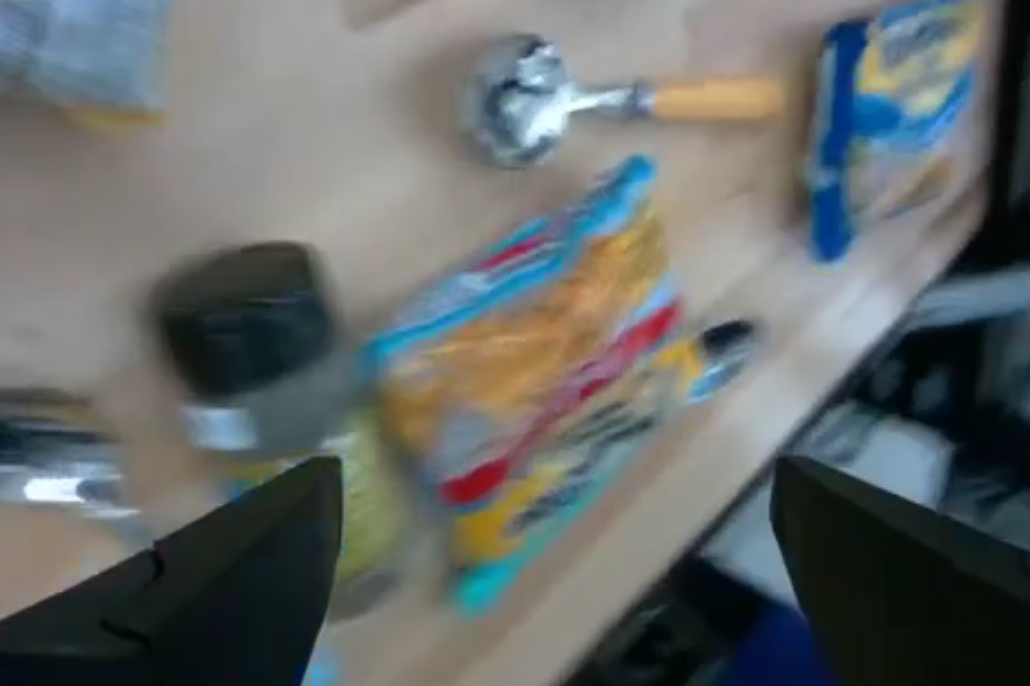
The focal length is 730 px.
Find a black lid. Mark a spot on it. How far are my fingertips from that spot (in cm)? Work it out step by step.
Where the fingertips would meet: pixel (564, 484), depth ≈ 11.0 cm
Black lid: pixel (246, 321), depth ≈ 16.6 cm
Ahead = object depth − fingertip depth = 16.6 − 11.0 = 5.6 cm
Right of the fingertips ≈ -6.8 cm
Down from the fingertips ≈ -2.8 cm
Total distance = √(ahead² + right² + down²) = √(5.6² + (-6.8)² + (-2.8)²) = 9.2 cm
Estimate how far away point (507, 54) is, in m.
0.22
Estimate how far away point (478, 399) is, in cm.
21.9
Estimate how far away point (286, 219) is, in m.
0.20
